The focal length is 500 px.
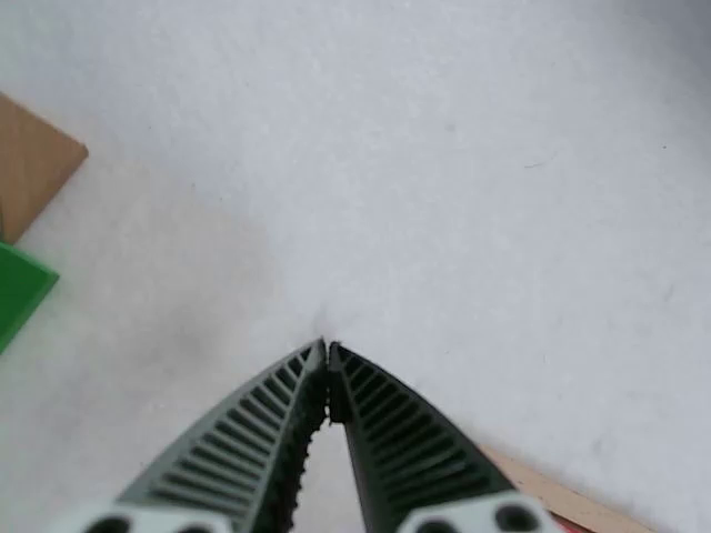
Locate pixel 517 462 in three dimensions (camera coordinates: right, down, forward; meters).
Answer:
(0.058, 0.070, 0.179)

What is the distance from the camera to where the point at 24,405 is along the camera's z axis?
0.140 metres

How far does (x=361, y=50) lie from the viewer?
189 millimetres

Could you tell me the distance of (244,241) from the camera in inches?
6.49

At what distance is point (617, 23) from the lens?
0.231 m

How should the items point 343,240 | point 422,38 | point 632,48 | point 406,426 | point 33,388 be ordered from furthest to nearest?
point 632,48
point 422,38
point 343,240
point 33,388
point 406,426

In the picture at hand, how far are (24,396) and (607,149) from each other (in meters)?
0.232

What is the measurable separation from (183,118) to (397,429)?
0.124m

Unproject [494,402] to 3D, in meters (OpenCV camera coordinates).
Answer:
(0.051, 0.050, 0.184)

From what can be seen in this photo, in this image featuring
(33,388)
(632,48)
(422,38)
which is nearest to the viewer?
(33,388)

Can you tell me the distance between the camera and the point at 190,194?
162 millimetres

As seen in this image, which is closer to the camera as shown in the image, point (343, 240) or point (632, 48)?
point (343, 240)

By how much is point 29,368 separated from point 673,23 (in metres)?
0.303

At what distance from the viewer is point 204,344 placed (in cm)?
15.6

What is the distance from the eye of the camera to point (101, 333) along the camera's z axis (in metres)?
0.148

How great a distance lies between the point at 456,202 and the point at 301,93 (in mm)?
70

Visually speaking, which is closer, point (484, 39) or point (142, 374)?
point (142, 374)

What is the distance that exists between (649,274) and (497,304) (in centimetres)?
7.6

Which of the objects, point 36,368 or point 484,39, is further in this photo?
point 484,39

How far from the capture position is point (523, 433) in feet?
0.609

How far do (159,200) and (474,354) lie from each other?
121 mm

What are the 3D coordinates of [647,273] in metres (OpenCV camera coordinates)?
(0.124, 0.003, 0.215)

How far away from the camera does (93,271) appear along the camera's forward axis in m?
0.150
